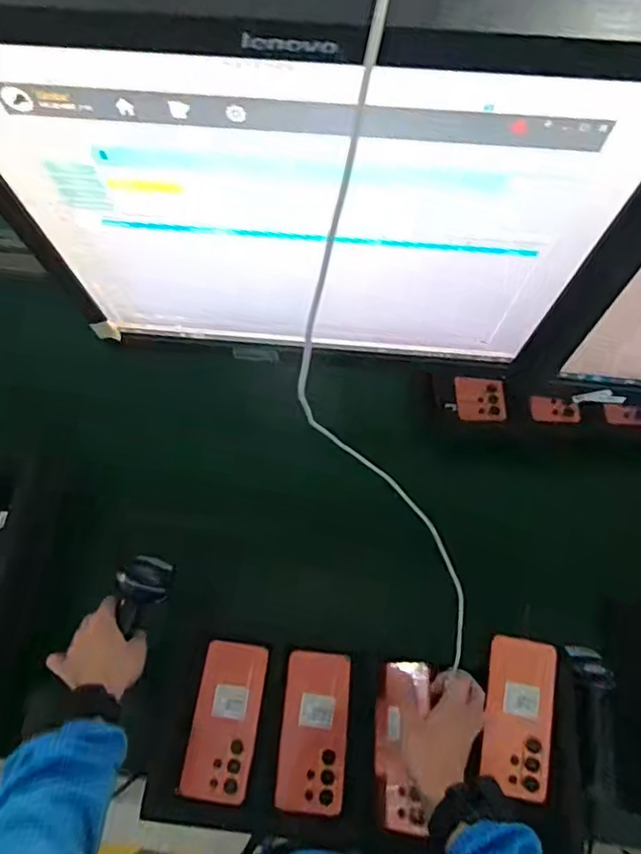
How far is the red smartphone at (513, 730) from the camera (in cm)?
66.2
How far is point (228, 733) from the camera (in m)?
0.69
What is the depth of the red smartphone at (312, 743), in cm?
69.0
